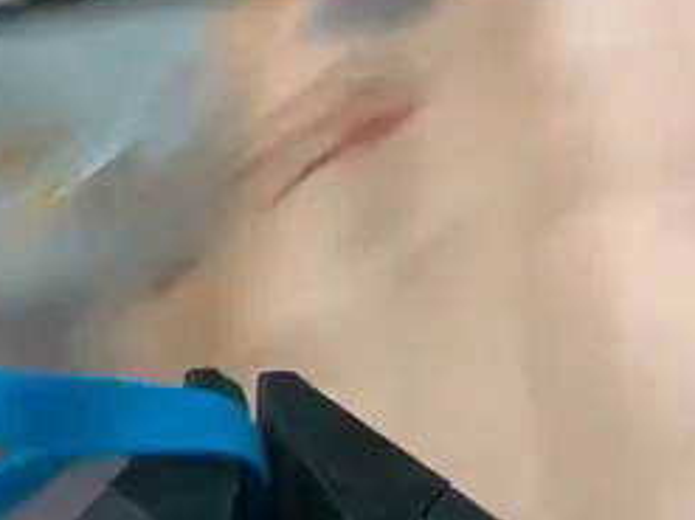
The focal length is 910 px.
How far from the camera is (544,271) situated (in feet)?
1.243

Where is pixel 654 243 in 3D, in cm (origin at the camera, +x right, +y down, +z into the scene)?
(11.4, -0.7, 37.4)

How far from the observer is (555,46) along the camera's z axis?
1.565 feet

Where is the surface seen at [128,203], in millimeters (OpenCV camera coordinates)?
(-98, -25, 397)

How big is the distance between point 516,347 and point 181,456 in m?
0.289

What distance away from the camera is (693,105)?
42.0 centimetres

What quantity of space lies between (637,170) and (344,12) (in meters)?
0.228

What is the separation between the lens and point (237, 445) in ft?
0.277

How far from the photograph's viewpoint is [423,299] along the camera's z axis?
386 mm

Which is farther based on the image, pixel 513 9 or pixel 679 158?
pixel 513 9

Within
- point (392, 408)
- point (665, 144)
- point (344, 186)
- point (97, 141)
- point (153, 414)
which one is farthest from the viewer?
point (97, 141)

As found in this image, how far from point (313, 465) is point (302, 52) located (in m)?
0.484

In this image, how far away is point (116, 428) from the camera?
86 mm

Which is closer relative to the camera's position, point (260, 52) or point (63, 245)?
point (63, 245)

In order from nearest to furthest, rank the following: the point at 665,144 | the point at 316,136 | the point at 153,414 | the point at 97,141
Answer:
1. the point at 153,414
2. the point at 665,144
3. the point at 316,136
4. the point at 97,141

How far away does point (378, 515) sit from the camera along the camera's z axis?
7.1cm

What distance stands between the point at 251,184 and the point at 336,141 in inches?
1.90

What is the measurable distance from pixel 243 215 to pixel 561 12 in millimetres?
195

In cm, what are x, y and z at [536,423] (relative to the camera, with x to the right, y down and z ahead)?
(6.3, 5.6, 33.4)

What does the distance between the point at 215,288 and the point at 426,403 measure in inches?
4.87

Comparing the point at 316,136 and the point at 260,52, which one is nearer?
the point at 316,136

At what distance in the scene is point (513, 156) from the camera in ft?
1.411

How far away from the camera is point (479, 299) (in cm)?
37.9
